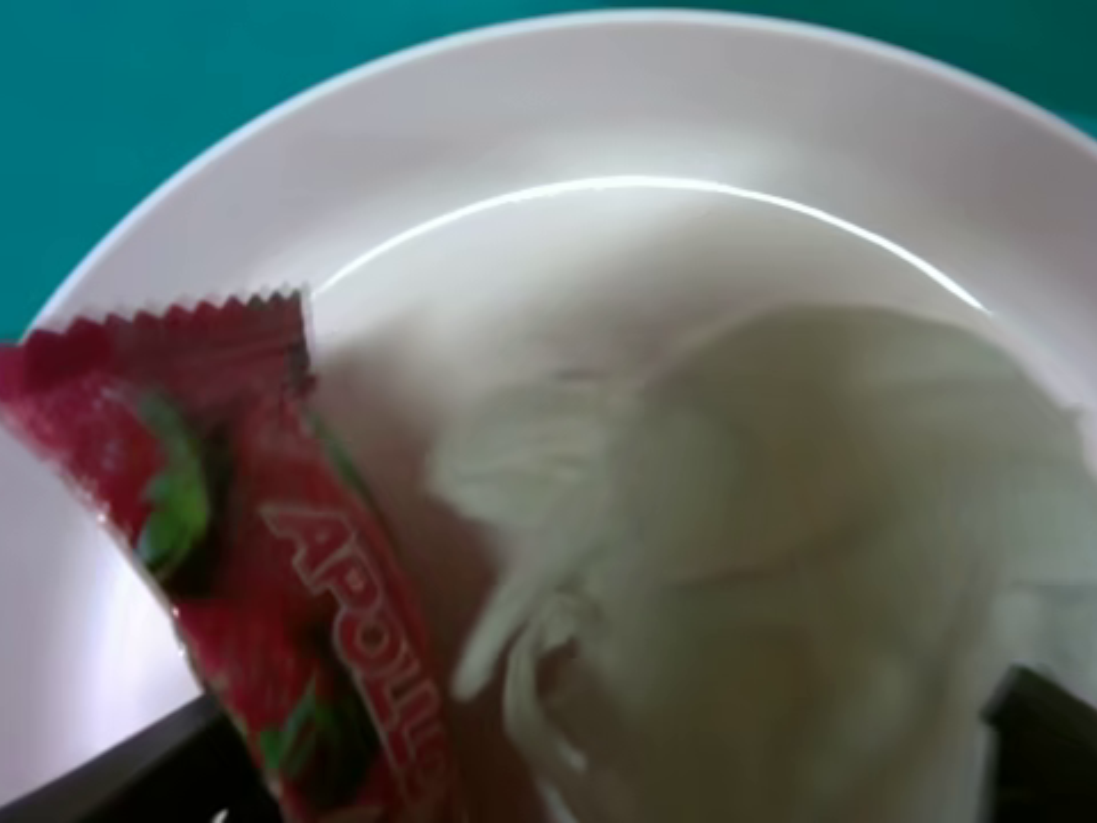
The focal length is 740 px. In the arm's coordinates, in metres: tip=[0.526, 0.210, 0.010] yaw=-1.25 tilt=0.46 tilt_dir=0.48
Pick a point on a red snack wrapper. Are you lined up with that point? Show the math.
Red snack wrapper: pixel (236, 526)
Where the gripper would land: (638, 673)
Error right in the picture ≈ -0.037 m
Error up in the picture ≈ 0.023 m
Picture right, in the arm's axes = (cos(yaw), sin(yaw)) = (cos(-1.25), sin(-1.25)) = (0.315, -0.949)
Picture up, in the arm's axes = (-sin(yaw), cos(yaw)) = (0.949, 0.315)
Move = error right × picture right + error up × picture up = -0.037 × (0.315, -0.949) + 0.023 × (0.949, 0.315) = (0.010, 0.042) m
New position = tip + move = (0.526, 0.210) + (0.010, 0.042) = (0.536, 0.252) m
Length of the move = √(0.010² + 0.042²) = 0.043 m
Lined up (within 0.02 m)? 0.043 ≥ 0.02, so no
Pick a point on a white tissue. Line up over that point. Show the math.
White tissue: pixel (805, 526)
Where the gripper would land: (638, 673)
Error right in the picture ≈ 0.021 m
Error up in the picture ≈ 0.019 m
Picture right, in the arm's axes = (cos(yaw), sin(yaw)) = (cos(-1.25), sin(-1.25)) = (0.315, -0.949)
Picture up, in the arm's axes = (-sin(yaw), cos(yaw)) = (0.949, 0.315)
Move = error right × picture right + error up × picture up = 0.021 × (0.315, -0.949) + 0.019 × (0.949, 0.315) = (0.025, -0.014) m
New position = tip + move = (0.526, 0.210) + (0.025, -0.014) = (0.551, 0.196) m
Length of the move = √(0.025² + (-0.014)²) = 0.029 m
Lined up before the move (within 0.02 m)? 0.029 ≥ 0.02, so no
